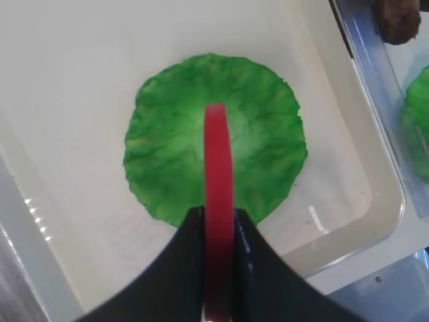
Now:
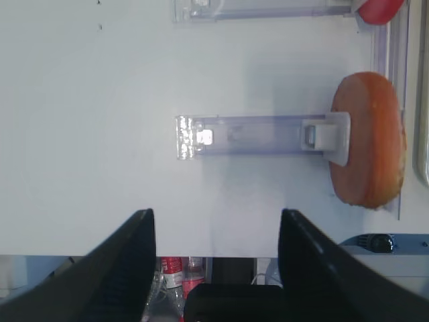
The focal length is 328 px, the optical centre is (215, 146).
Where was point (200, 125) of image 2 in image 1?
out of view
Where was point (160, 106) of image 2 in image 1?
out of view
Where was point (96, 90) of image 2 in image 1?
out of view
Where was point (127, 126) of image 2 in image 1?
out of view
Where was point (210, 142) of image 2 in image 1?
out of view
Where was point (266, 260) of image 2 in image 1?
out of view
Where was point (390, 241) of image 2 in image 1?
out of view
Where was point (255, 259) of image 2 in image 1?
out of view
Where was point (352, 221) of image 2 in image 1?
out of view
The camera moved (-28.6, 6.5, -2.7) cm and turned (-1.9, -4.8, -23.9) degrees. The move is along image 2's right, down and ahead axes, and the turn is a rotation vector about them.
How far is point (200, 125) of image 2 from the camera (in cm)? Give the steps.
Same point in image 1: out of view, so can't triangulate
Depth by eye ≈ 28.9 cm
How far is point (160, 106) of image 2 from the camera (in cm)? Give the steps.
Same point in image 1: out of view, so can't triangulate
Depth by eye ≈ 28.9 cm
